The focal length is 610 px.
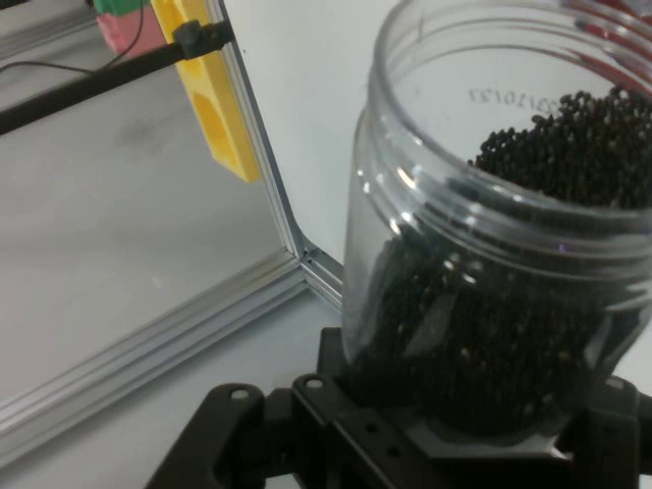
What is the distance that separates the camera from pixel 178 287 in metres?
1.117

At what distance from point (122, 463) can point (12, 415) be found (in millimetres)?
179

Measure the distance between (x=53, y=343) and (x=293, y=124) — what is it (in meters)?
0.675

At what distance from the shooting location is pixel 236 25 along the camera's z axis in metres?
0.639

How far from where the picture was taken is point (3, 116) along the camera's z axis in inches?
24.88

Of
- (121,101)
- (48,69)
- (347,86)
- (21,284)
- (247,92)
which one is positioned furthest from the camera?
(48,69)

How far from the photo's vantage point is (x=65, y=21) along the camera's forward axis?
3.267 m

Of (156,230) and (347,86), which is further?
(156,230)

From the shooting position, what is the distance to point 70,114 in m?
1.897

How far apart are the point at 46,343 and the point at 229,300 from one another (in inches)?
14.10

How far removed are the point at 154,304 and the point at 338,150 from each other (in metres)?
0.638

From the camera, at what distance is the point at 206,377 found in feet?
2.964

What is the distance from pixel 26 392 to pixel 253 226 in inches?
19.86

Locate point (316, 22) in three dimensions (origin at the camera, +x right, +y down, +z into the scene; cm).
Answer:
(-0.8, -17.7, 49.4)

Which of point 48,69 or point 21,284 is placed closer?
point 21,284

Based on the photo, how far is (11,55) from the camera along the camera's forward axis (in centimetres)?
280.1

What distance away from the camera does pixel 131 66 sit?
670 millimetres

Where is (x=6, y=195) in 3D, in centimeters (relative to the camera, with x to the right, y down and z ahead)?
(-79.5, -12.3, 154.8)

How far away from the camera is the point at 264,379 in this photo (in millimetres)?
875

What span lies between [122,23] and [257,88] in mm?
1630

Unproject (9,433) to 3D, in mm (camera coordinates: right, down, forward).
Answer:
(-431, 258, 847)

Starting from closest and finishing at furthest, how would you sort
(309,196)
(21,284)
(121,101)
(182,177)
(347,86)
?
(347,86) → (309,196) → (21,284) → (182,177) → (121,101)
